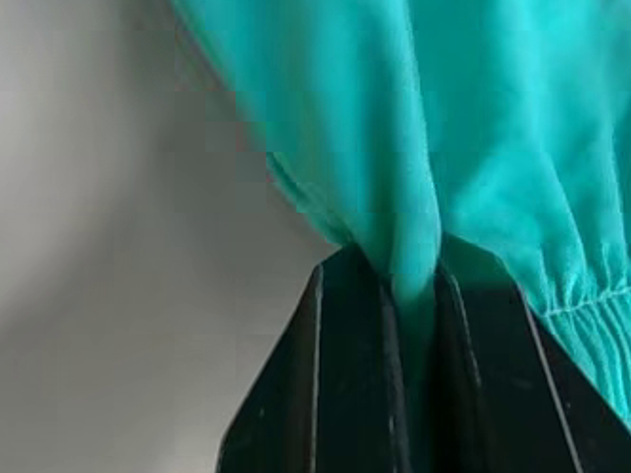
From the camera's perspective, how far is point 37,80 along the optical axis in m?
0.102

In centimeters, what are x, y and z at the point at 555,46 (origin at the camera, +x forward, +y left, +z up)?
(11.4, -3.8, 3.0)

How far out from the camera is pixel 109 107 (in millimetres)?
103

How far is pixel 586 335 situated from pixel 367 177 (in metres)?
0.047

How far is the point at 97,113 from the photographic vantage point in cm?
10.2

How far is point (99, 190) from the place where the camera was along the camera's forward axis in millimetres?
102

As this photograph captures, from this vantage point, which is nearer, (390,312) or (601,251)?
(390,312)

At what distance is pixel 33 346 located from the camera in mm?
98

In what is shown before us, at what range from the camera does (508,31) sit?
107 millimetres

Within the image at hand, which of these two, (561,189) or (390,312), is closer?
(390,312)

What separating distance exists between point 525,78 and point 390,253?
4.5 centimetres

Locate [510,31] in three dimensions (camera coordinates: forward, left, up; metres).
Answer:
(0.107, -0.029, 0.030)

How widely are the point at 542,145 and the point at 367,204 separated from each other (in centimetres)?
4.2

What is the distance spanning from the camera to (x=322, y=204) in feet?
0.290

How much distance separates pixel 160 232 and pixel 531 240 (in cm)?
5.2

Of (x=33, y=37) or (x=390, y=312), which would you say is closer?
(x=390, y=312)

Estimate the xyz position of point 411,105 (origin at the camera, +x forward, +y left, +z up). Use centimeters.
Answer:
(8.1, -1.1, 1.5)

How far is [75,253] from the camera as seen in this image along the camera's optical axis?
0.101 m

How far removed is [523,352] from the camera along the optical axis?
6.9 cm

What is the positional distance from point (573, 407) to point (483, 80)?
0.055 m
